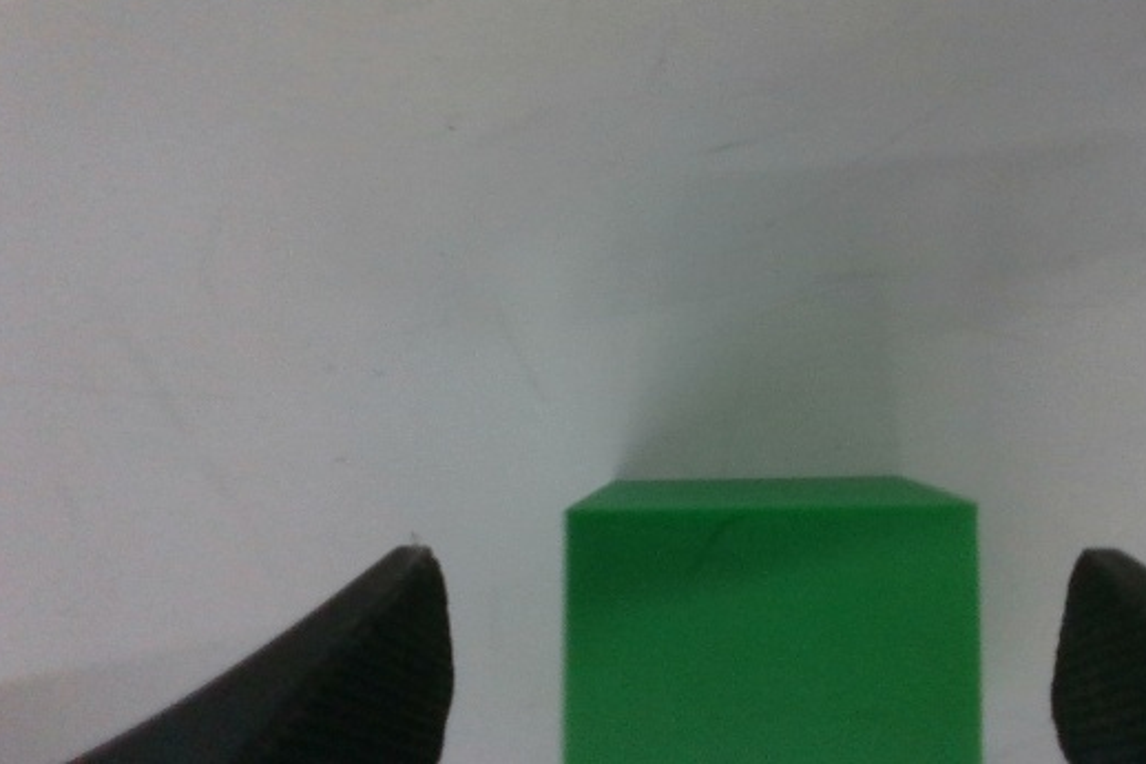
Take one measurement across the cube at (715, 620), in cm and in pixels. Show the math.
Actual size ≈ 4.9 cm
Endpoints: (565, 620), (978, 620)
Apparent size = 978 - 565 = 413 px
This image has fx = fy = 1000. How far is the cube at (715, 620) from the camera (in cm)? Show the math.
Distance = focal length * actual size / apparent size = 1000 * 4.9 / 413 = 11.9 cm
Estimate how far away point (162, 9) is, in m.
0.168
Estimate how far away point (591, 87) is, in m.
0.168
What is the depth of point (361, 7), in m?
0.169
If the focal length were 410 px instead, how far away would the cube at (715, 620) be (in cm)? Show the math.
Distance = focal length * actual size / apparent size = 410 * 4.9 / 413 = 4.9 cm
